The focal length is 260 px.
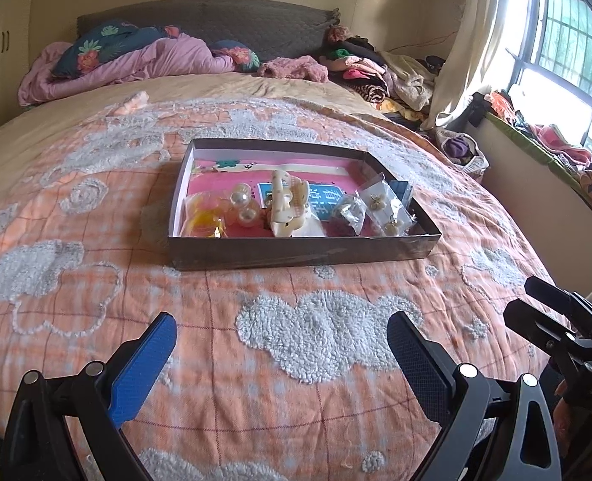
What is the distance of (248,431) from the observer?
0.140m

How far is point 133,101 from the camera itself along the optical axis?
21.94 inches

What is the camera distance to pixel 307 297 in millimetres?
232

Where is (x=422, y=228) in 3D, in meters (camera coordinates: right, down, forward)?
(0.168, -0.016, 0.316)

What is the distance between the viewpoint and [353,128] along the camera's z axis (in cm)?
68.4

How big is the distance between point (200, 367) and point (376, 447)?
0.500ft

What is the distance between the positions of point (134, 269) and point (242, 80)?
115.9cm

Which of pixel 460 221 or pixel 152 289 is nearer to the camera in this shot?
pixel 152 289

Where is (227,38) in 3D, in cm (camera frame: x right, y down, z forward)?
(-48.4, -151.4, 145.6)

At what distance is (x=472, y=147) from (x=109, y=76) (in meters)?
2.203

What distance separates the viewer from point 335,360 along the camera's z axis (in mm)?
195

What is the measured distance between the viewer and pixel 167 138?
414 millimetres

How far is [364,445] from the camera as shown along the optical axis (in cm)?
14.7

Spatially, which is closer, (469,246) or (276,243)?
(276,243)

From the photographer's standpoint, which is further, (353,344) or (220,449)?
(353,344)

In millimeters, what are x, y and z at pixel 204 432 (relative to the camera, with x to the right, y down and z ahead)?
(-60, 130, 132)

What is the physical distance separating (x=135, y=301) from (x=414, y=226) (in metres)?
0.330

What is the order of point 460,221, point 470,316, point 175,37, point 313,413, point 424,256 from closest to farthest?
point 313,413 < point 470,316 < point 424,256 < point 460,221 < point 175,37

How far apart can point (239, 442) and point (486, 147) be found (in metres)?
2.106

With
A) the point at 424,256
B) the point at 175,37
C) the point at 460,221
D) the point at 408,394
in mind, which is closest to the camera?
the point at 408,394

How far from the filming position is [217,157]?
0.379 m

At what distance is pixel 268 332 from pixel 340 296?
0.081m

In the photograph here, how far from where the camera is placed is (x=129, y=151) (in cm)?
37.0
